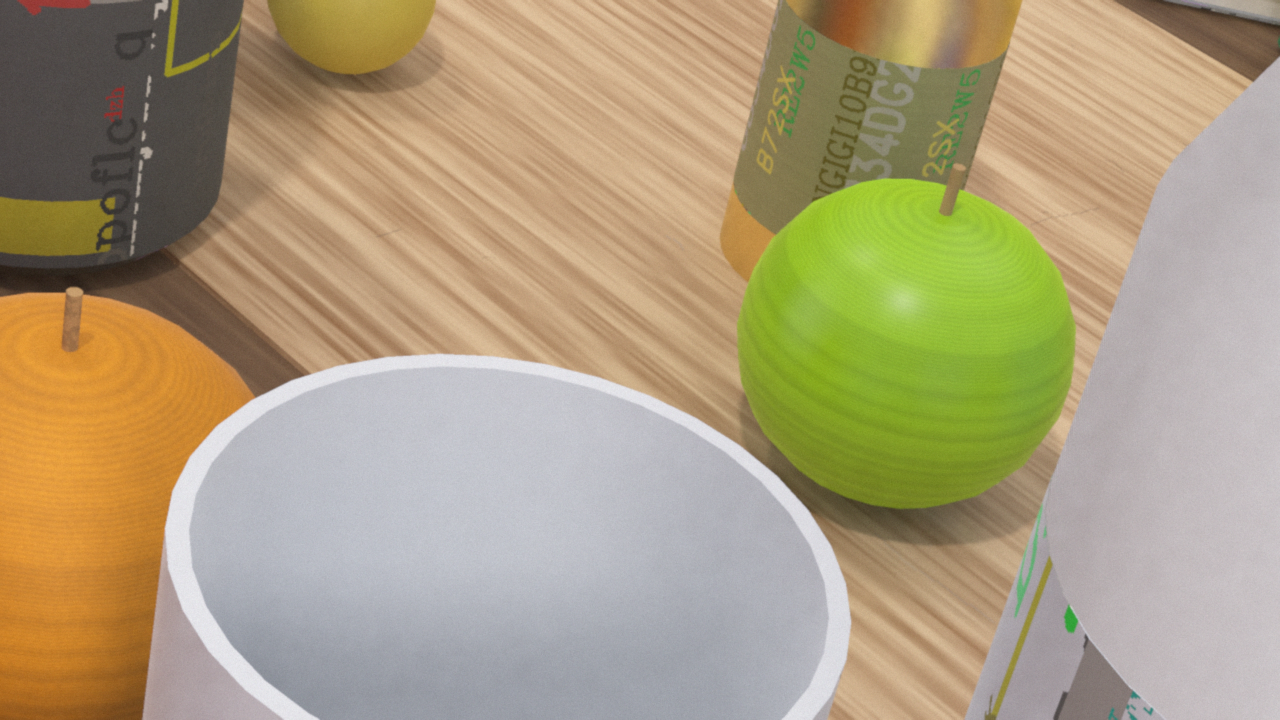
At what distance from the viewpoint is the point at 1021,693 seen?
10.42 inches

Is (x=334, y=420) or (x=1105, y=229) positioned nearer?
(x=334, y=420)

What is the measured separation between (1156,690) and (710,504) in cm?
13.8

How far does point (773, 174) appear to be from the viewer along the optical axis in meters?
0.560

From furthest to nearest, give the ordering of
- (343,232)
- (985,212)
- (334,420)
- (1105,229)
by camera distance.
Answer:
(1105,229), (343,232), (985,212), (334,420)

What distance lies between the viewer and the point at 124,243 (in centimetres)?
52.2

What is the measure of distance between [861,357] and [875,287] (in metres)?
0.013

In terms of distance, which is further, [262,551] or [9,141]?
[9,141]

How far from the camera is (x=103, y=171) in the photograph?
50.8 cm

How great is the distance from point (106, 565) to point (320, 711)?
1.84 inches

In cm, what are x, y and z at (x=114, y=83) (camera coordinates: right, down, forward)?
(-10.1, -5.3, 49.8)

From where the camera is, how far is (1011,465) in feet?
1.632

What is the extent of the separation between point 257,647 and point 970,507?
18.3 centimetres

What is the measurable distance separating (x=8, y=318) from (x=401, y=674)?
3.23 inches

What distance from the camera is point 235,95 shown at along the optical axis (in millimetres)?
598

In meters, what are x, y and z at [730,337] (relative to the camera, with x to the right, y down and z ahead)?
(0.019, -0.005, 0.556)

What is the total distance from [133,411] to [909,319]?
0.155 metres

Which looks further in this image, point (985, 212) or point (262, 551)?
point (985, 212)

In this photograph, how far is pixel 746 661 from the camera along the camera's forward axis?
1.238ft

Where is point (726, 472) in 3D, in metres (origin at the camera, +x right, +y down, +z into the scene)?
(0.012, 0.016, 0.372)

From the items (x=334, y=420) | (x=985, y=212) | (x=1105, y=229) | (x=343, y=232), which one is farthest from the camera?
(x=1105, y=229)

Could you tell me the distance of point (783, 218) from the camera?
0.562m

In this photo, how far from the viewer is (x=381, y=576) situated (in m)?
0.395
